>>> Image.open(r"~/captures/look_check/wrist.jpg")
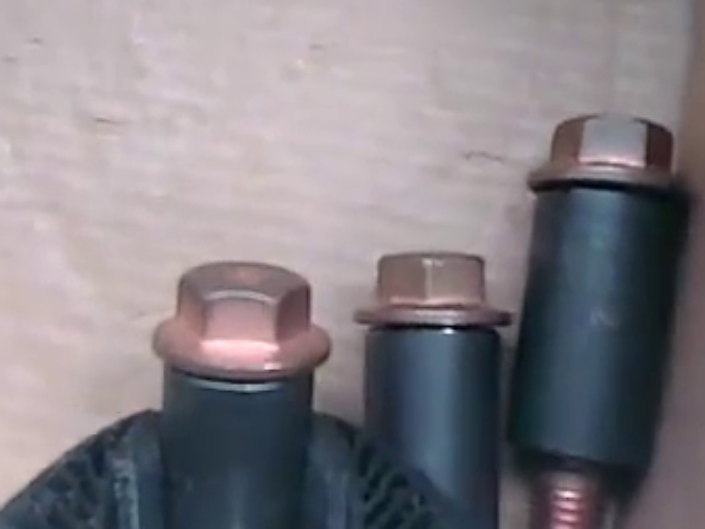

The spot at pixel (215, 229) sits 14.6 cm from the camera.
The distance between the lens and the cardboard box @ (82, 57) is 15.1 cm.
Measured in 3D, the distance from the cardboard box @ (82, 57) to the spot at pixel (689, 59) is 9.2 cm.
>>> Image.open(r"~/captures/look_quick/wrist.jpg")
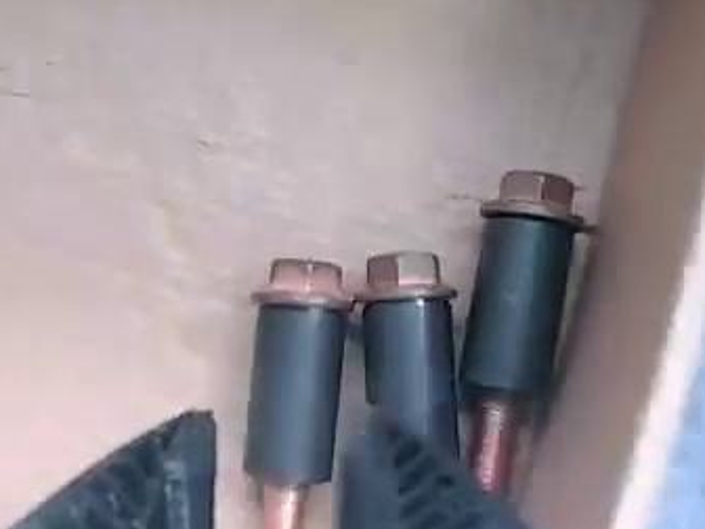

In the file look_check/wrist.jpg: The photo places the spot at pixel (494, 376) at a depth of 12.5 cm.
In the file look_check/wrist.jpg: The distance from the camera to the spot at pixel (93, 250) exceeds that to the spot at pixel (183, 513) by 3.5 cm.
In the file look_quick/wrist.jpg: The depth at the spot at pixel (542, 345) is 18.5 cm.
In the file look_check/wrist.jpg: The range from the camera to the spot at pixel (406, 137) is 14.4 cm.
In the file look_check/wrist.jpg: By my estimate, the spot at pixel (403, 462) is 12.1 cm from the camera.
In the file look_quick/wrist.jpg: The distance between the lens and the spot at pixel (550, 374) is 18.8 cm.
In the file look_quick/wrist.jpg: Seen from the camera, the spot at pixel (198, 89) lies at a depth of 21.1 cm.
